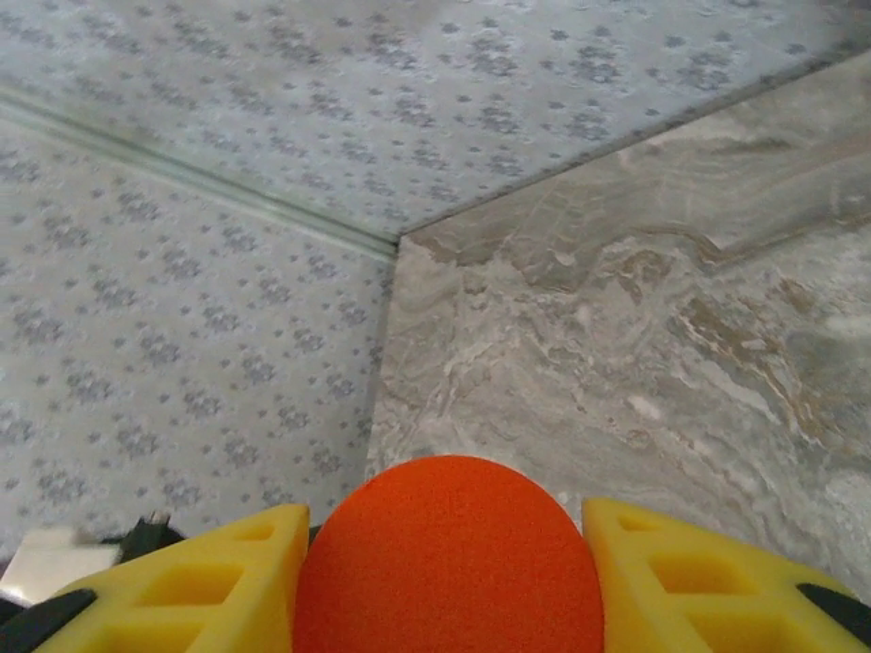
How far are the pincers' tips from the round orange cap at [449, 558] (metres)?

0.013 m

